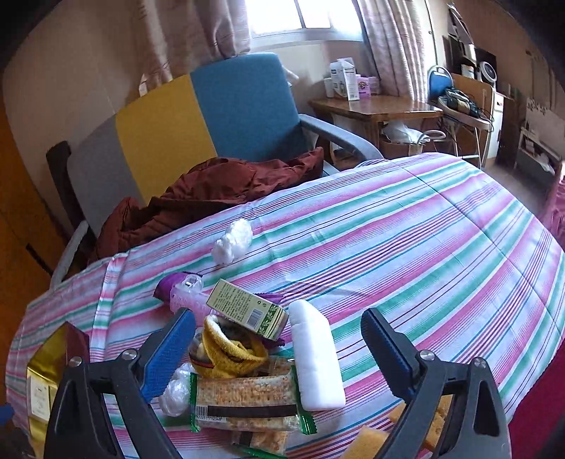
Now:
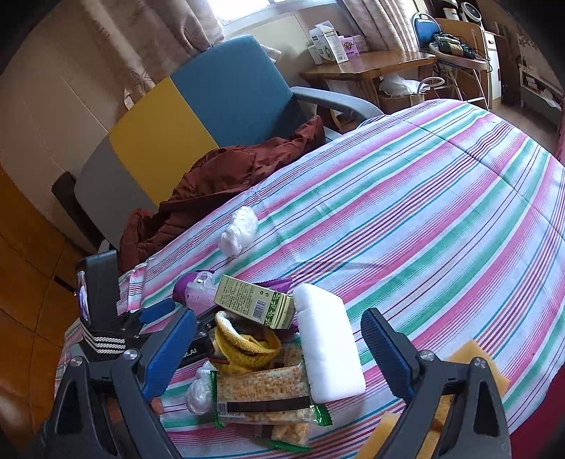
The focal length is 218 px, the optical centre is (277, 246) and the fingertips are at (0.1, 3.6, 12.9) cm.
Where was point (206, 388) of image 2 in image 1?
[185, 389]
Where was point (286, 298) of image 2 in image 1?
[282, 311]
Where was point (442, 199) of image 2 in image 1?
[427, 244]
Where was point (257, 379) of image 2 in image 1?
[243, 385]
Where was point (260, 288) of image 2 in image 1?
[257, 298]
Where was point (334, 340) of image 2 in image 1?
[324, 354]
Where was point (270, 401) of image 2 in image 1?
[256, 407]
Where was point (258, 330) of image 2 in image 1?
[246, 338]
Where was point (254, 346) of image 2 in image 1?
[242, 352]
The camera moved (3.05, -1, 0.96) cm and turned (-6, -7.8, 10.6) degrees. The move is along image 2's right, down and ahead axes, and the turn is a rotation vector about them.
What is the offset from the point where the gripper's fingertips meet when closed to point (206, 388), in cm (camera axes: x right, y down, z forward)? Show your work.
In image 1: (185, 389)
Lens distortion: large, but it has little effect on this depth
Corrected for the turn = (185, 389) rotated by (6, 7.8, -10.6) degrees = (245, 364)
Shift in x = 245 - 206 = 39 px
Pixels from centre = 245 - 277 = -32 px
Depth = (focal length · move right - pixels from centre · move ahead) / shift = (218 · 3.05 - (-32) · 0.96) / 39 = (664.9 - (-30.72)) / 39 = 695.62 / 39 = 17.8 cm
Right of the camera ≈ -7.1 cm
Down from the camera ≈ 14.3 cm
From the fingertips = (right, down, depth) - fingertips = (-7.1, 14.3, 17.8) - (0.1, 3.6, 12.9) = (-7.2, 10.7, 4.9) cm
Between the fingers? no
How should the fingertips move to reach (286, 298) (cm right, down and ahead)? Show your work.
In image 1: (282, 311)
Lens distortion: small
Corrected for the turn = (282, 311) rotated by (6, 7.8, -10.6) degrees = (321, 283)
Shift in x = 321 - 286 = 35 px
Pixels from centre = 321 - 277 = 44 px
Depth = (focal length · move right - pixels from centre · move ahead) / shift = (218 · 3.05 - 44 · 0.96) / 35 = (664.9 - 42.24) / 35 = 622.66 / 35 = 17.8 cm
Right of the camera = (x - centre x) · depth / focal length = (286 - 277) · 17.8 / 218 = 0.7 cm
Down from the camera = (y - centre y) · depth / focal length = (298 - 246) · 17.8 / 218 = 4.2 cm
From the fingertips = (right, down, depth) - fingertips = (0.7, 4.2, 17.8) - (0.1, 3.6, 12.9) = (0.6, 0.6, 4.9) cm
Between the fingers? no
